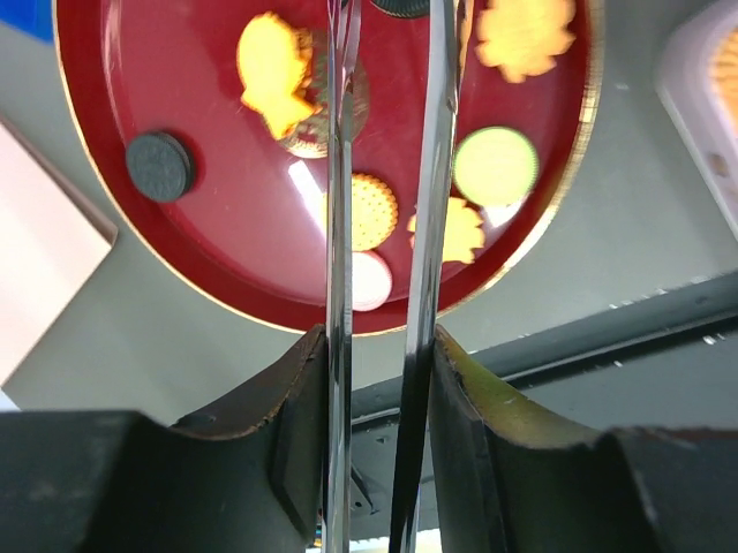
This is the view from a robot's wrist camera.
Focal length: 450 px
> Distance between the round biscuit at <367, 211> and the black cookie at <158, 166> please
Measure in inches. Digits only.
5.6
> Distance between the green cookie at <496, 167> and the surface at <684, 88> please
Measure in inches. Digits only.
3.5
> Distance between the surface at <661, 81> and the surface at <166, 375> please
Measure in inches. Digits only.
16.4
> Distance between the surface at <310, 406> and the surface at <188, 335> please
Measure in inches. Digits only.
12.0
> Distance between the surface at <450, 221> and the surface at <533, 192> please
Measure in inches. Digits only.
1.9
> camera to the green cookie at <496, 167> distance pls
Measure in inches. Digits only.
9.8
